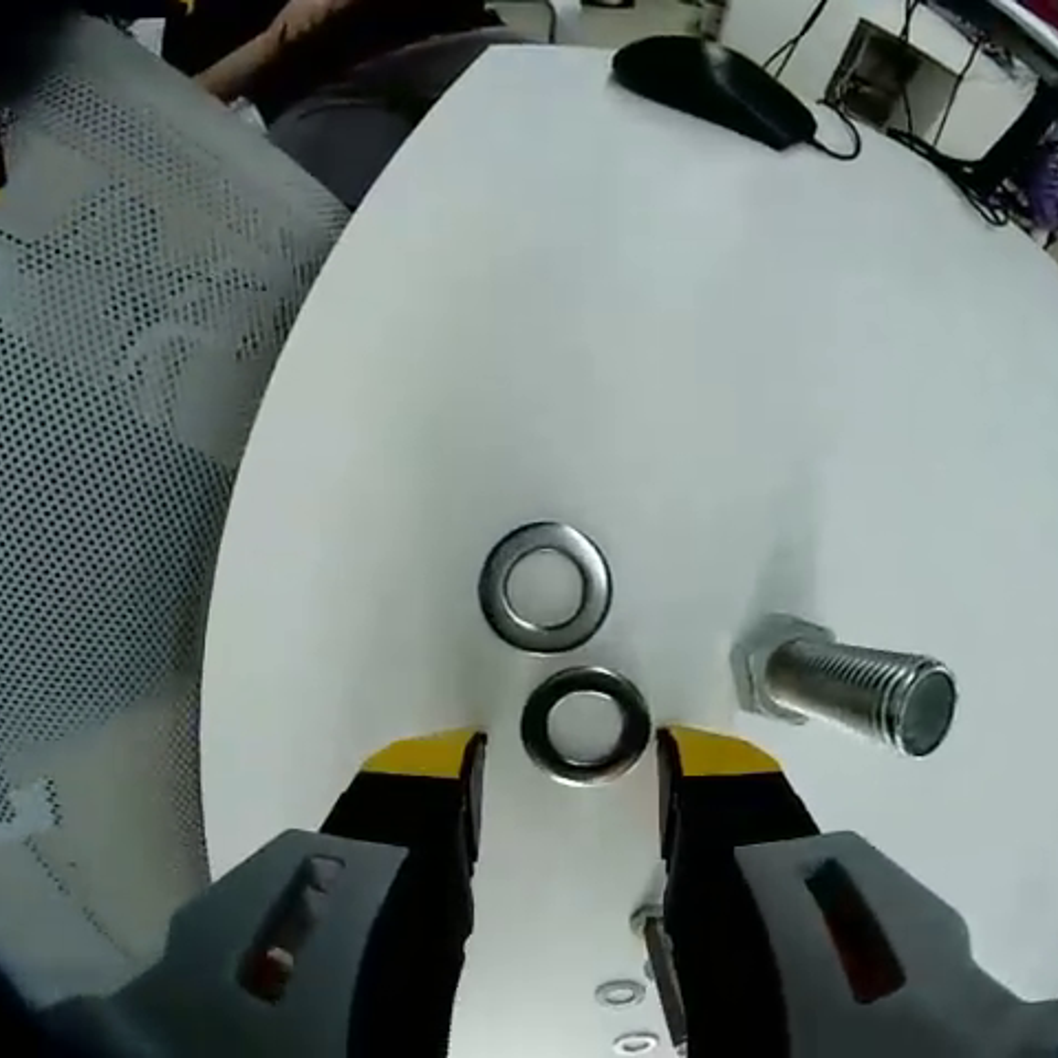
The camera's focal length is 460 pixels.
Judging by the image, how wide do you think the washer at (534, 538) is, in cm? 3.9 cm
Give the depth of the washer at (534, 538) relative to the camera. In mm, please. 135 mm
